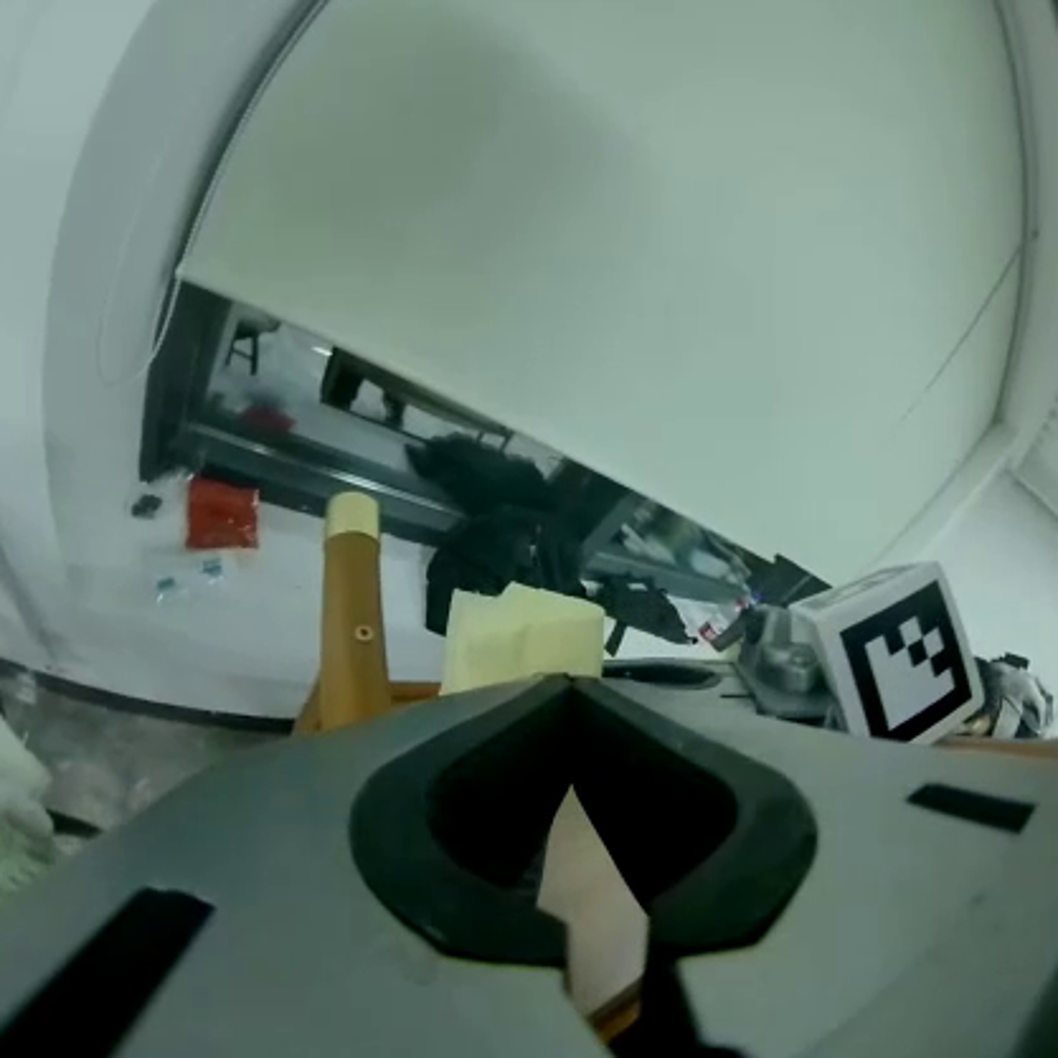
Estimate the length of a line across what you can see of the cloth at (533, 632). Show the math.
True size: about 7.9 cm
Endpoints: (444, 643), (605, 624)
Size in pixels = sqrt((605 - 444)^2 + (643 - 624)^2) = 162 px
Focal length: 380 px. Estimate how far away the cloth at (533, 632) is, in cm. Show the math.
Distance = focal length * true size / size in pixels = 380 * 7.9 / 162 = 18.5 cm
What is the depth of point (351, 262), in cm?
37.0
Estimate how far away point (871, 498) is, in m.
1.437
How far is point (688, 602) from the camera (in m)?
1.518
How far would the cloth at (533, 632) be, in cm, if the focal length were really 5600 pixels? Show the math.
Distance = focal length * true size / size in pixels = 5600 * 7.9 / 162 = 273.1 cm
